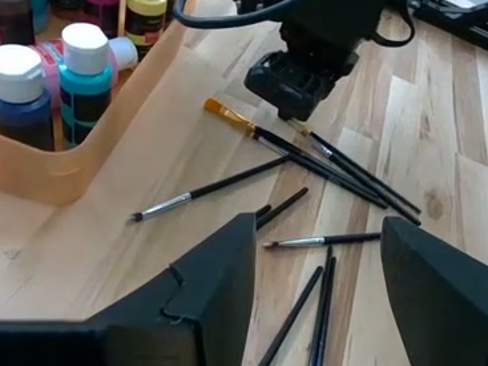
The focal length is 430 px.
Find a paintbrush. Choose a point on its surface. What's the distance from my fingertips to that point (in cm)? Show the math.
Where the fingertips would meet: pixel (322, 242), depth ~ 11.0 cm
Paintbrush: pixel (259, 135), depth ~ 40.3 cm
Ahead = object depth - fingertip depth = 40.3 - 11.0 = 29.3 cm
Right of the fingertips ~ -3.1 cm
Down from the fingertips ~ -4.9 cm
Straight-line distance = sqrt(ahead**2 + right**2 + down**2) = sqrt(29.3**2 + (-3.1)**2 + (-4.9)**2) = 29.9 cm
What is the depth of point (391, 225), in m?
0.103
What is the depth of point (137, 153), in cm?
34.9
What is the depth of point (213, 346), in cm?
6.6
